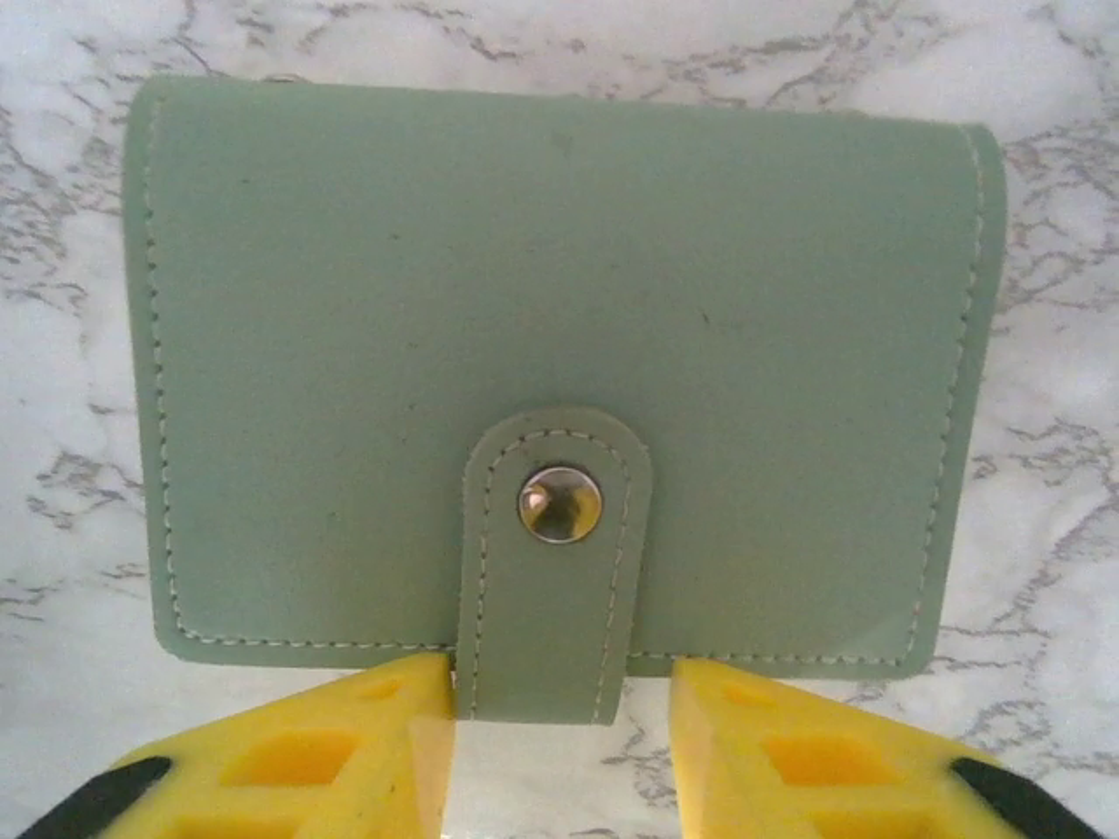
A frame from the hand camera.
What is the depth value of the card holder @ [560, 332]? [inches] 3.1 inches or so.
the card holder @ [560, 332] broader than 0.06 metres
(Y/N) Y.
